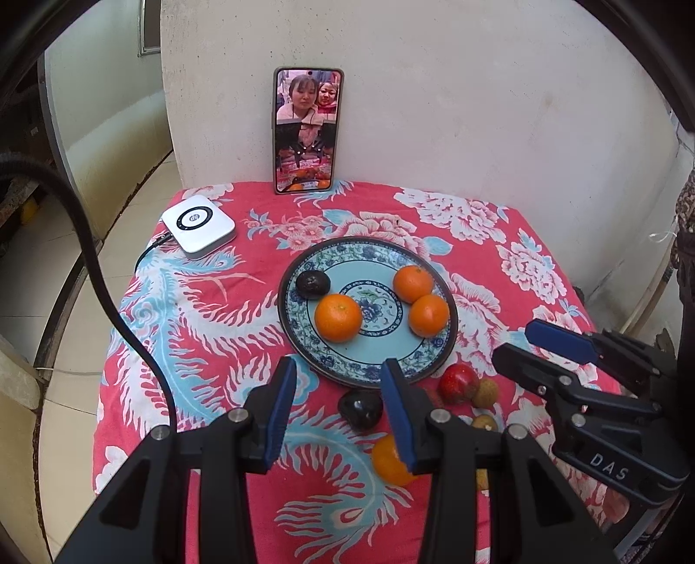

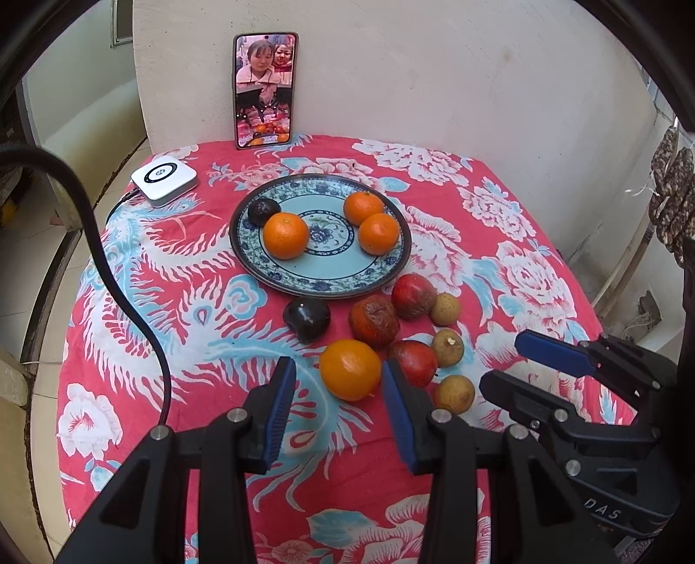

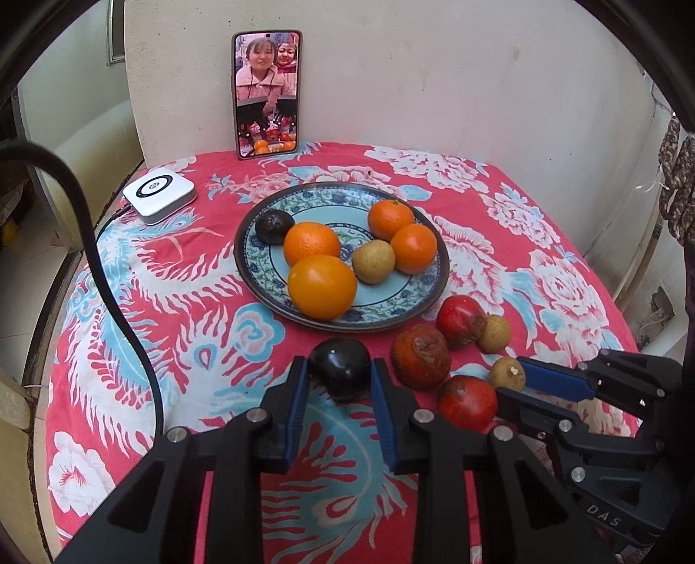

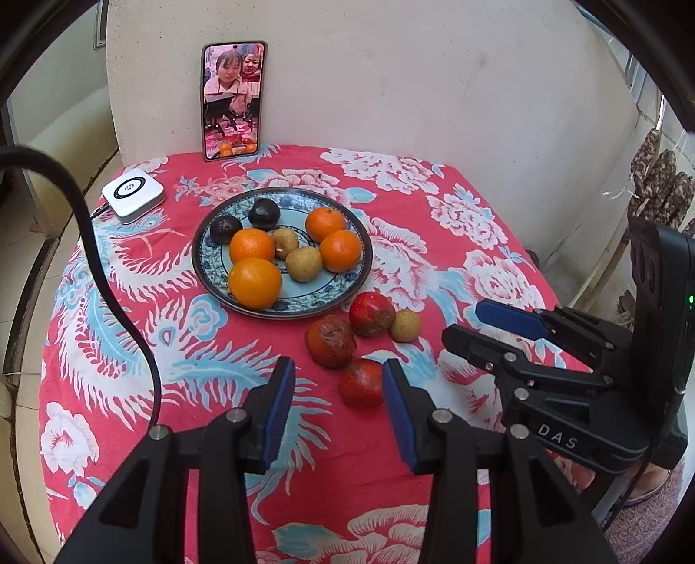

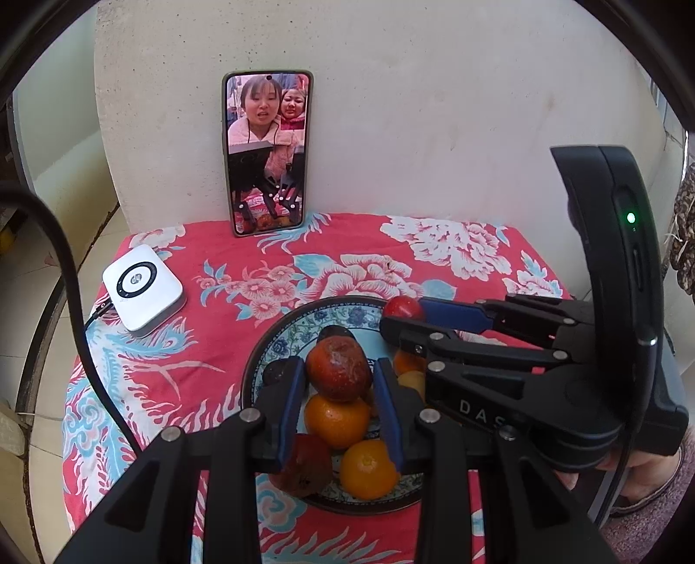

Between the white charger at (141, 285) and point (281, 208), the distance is 15.0 cm.
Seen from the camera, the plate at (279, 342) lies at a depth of 17.2 cm.
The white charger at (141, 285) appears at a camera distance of 17.6 cm.
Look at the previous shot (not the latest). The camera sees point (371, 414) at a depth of 15.7 cm.
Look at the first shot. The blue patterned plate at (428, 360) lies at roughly 18.8 cm from the camera.
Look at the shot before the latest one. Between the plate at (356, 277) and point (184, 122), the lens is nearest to the plate at (356, 277).
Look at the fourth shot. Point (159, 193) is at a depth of 21.8 cm.
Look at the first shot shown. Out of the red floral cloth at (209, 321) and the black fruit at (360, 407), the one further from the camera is the red floral cloth.
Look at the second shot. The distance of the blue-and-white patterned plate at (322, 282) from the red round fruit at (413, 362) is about 8.6 cm.
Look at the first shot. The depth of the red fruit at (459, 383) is 16.0 cm.
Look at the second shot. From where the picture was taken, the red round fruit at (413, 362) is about 14.1 cm away.
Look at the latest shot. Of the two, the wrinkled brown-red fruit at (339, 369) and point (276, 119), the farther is point (276, 119).
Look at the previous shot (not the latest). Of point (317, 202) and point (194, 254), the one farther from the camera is point (317, 202).
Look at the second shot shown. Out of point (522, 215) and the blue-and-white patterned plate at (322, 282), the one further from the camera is point (522, 215).
